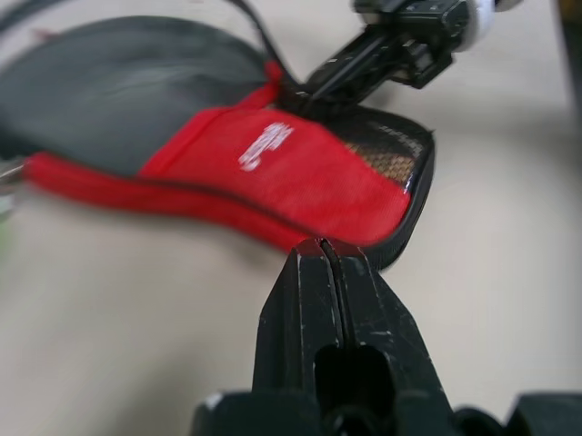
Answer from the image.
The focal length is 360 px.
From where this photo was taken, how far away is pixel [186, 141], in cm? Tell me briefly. The depth of pixel [186, 141] is 18.5 centimeters.
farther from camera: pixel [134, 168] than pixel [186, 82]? no
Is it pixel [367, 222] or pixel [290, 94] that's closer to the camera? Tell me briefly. Comparing pixel [367, 222] and pixel [290, 94], the smaller distance from the camera belongs to pixel [367, 222].
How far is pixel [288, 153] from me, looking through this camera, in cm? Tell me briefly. In this image, the depth of pixel [288, 153] is roughly 18.3 centimeters.
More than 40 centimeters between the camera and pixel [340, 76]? no
